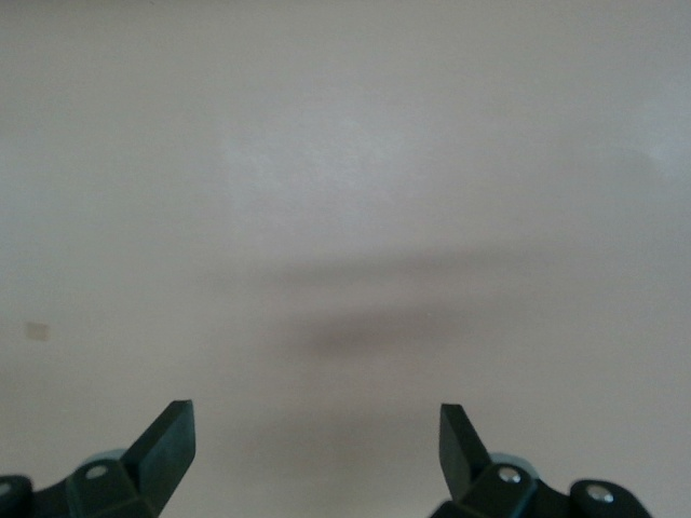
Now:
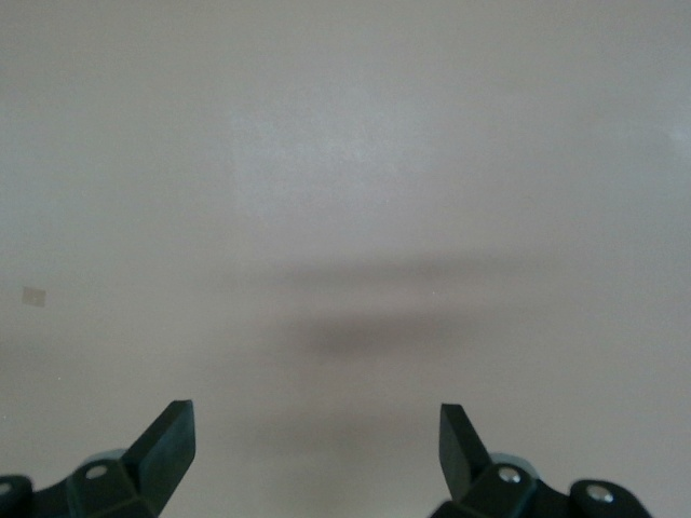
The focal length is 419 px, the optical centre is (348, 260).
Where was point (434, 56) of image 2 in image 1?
[421, 88]
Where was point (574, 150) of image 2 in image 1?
[559, 173]
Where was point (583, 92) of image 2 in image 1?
[565, 118]
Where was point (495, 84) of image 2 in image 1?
[480, 113]
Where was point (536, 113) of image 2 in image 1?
[521, 139]
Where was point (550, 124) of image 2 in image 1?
[534, 149]
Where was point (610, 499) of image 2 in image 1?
on the gripper
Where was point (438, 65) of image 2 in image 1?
[426, 96]
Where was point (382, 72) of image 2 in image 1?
[372, 104]
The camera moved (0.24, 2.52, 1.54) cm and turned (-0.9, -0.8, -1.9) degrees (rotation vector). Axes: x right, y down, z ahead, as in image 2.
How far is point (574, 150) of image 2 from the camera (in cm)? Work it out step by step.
In image 1: (559, 173)
Lens distortion: small
Without the rotation = (559, 173) rotated by (0.9, 0.8, 1.9) degrees = (570, 173)
Parallax in y = 173 - 150 = 23 px
Pixels from centre = 173 - 260 = -87 px
Depth = (focal length × move down - pixels from centre × move ahead) / parallax = (419 × 2.52 - (-87) × 1.54) / 23 = (1055.88 - (-133.98)) / 23 = 1189.86 / 23 = 51.7 cm
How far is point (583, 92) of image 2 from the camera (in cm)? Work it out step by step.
In image 1: (565, 118)
Lens distortion: small
Without the rotation = (565, 118) rotated by (0.9, 0.8, 1.9) degrees = (578, 117)
Parallax in y = 117 - 92 = 25 px
Pixels from centre = 117 - 260 = -143 px
Depth = (focal length × move down - pixels from centre × move ahead) / parallax = (419 × 2.52 - (-143) × 1.54) / 25 = (1055.88 - (-220.22)) / 25 = 1276.1 / 25 = 51.0 cm
